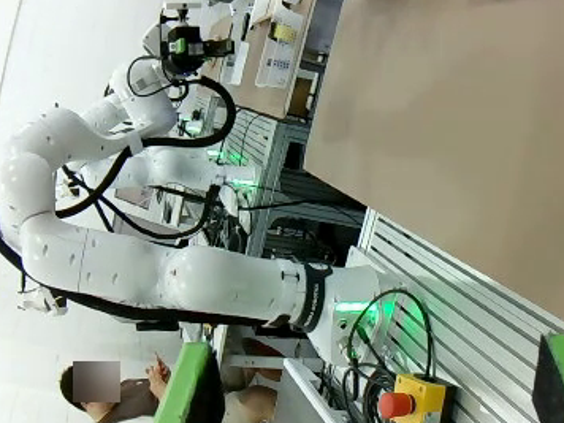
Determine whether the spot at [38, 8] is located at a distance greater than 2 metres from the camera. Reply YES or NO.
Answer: YES
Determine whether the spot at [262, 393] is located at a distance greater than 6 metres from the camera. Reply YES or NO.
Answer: NO
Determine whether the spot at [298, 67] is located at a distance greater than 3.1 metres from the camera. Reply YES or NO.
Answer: NO
